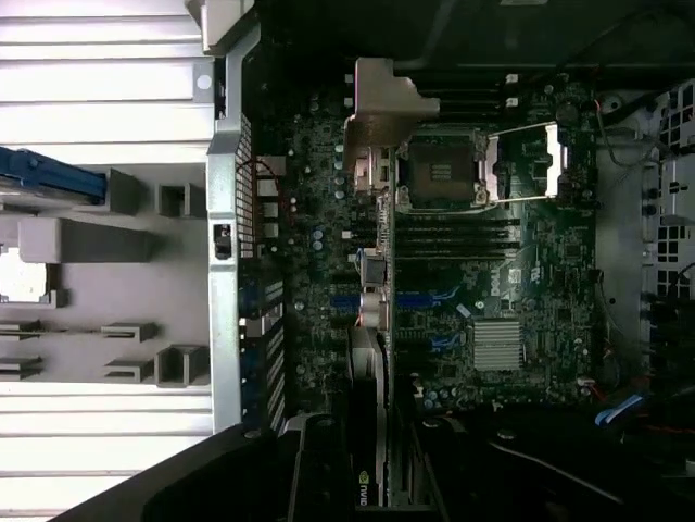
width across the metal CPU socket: 6 cm
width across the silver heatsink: 4 cm
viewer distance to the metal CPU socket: 39 cm
